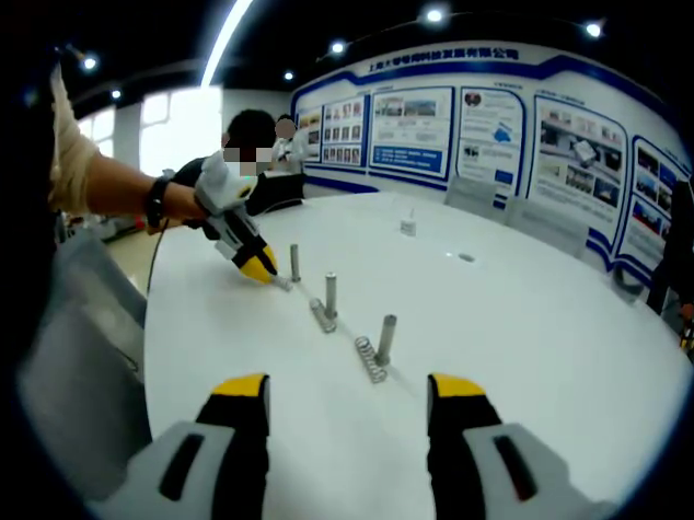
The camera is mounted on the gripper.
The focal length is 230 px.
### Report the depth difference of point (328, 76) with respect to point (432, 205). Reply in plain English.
The gap is 195.3 cm.

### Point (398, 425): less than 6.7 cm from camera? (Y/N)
N

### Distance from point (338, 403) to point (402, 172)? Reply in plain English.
roughly 271.3 cm

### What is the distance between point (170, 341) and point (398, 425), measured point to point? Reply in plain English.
Best guess: 26.4 cm.

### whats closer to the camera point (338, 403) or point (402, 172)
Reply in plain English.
Point (338, 403) is nearer the lens.

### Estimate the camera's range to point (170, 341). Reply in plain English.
Estimated at 20.3 cm.

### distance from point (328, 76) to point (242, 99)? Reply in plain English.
Best guess: 183.6 cm.

